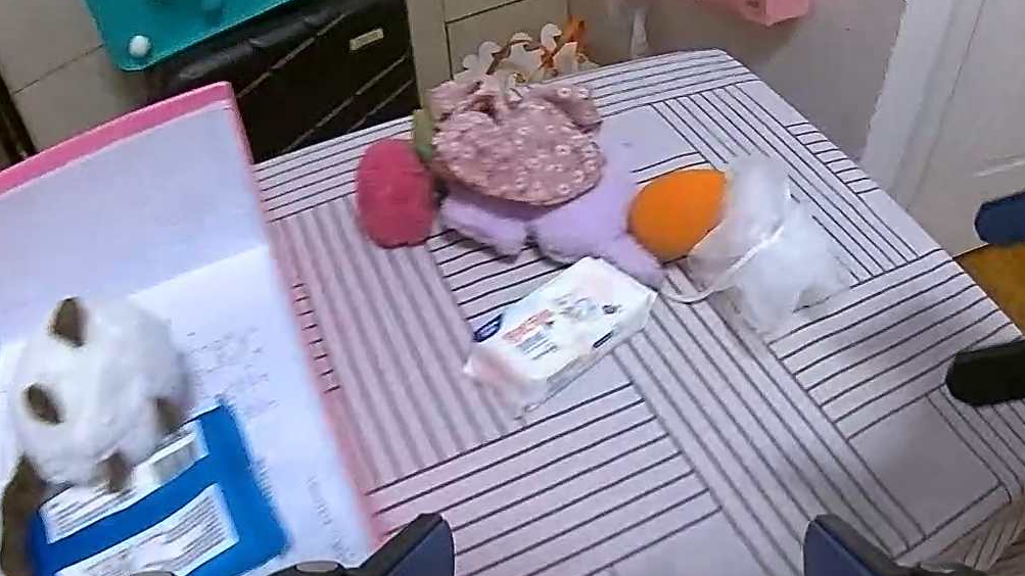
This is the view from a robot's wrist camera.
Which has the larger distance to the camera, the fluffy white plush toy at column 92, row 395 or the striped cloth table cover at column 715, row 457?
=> The striped cloth table cover.
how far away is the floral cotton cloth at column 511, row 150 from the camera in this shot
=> Approx. 35.8 centimetres.
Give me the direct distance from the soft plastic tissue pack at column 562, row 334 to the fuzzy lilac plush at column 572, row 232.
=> Approx. 6.3 centimetres.
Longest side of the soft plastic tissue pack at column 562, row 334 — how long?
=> Approx. 8.6 centimetres.
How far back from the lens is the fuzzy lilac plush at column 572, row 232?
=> Approx. 38.2 centimetres.
